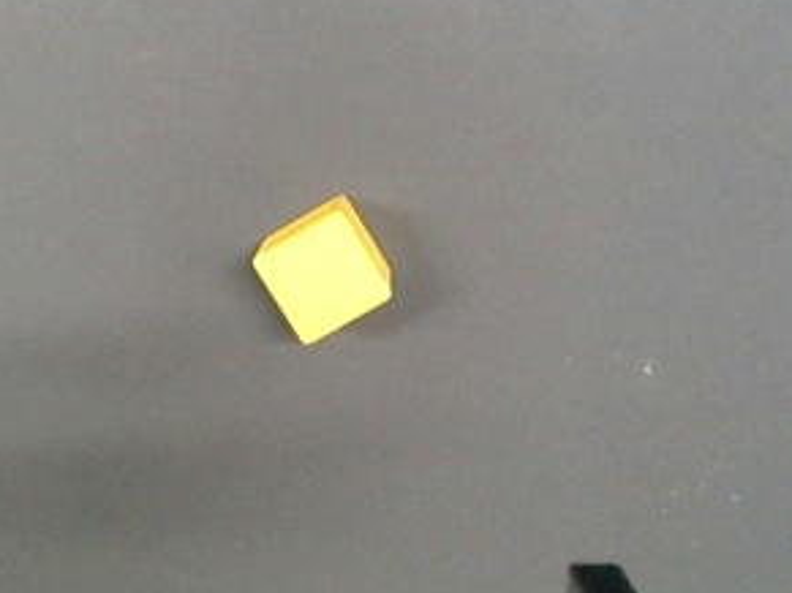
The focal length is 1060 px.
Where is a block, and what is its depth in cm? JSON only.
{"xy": [322, 270], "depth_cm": 51.3}
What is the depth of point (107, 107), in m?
0.551
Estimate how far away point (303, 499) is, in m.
0.584
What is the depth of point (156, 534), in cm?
59.4
